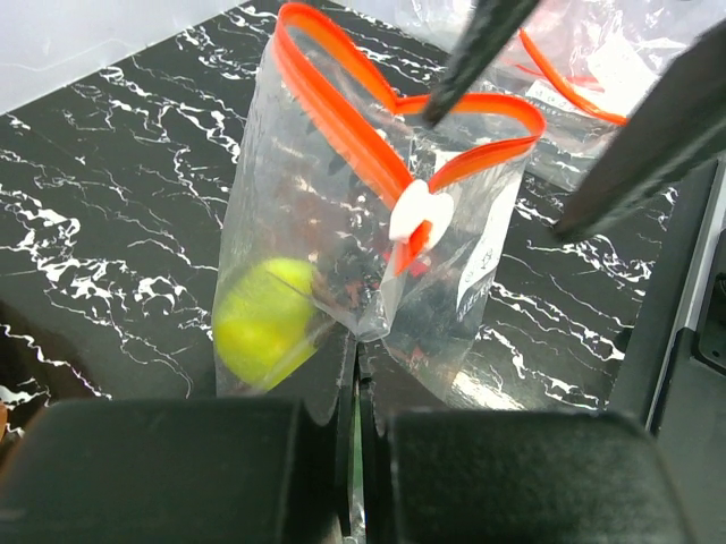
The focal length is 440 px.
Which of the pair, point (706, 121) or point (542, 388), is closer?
point (706, 121)

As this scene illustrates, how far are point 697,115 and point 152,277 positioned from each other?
408 mm

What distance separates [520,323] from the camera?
406 mm

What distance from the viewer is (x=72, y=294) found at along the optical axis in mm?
383

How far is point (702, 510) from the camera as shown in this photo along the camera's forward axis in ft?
1.060

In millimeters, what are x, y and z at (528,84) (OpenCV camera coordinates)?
(235, -276, 631)

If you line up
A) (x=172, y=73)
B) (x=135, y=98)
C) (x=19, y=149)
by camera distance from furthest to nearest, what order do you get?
(x=172, y=73) → (x=135, y=98) → (x=19, y=149)

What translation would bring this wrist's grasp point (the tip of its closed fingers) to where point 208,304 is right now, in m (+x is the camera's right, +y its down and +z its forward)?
(-0.136, 0.006, 0.240)

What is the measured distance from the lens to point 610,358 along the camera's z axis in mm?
393

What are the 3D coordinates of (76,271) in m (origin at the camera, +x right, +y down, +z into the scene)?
(-0.261, -0.004, 0.396)

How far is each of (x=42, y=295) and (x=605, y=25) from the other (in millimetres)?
718

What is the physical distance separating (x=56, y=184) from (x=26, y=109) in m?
0.145

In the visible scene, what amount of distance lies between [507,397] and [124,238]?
379mm

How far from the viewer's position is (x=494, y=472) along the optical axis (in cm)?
3.2

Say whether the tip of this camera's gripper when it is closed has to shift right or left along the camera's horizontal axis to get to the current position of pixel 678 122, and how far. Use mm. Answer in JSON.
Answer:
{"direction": "right", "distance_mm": 66}

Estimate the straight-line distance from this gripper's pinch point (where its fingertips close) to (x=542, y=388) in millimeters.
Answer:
279

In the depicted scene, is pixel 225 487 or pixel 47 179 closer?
pixel 225 487

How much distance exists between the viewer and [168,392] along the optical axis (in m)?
0.341

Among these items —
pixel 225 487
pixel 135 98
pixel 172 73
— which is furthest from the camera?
pixel 172 73

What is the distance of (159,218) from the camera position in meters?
0.441

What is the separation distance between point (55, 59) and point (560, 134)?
637 mm

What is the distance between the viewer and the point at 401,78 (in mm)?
626

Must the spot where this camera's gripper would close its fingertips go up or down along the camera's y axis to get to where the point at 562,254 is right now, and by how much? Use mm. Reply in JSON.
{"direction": "up", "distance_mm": 42}

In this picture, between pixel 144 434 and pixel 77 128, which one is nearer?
pixel 144 434

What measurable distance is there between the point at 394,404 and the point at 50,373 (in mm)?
364

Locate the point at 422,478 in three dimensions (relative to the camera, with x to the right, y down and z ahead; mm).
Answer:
(4, 15, 32)

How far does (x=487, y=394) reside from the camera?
1.191ft
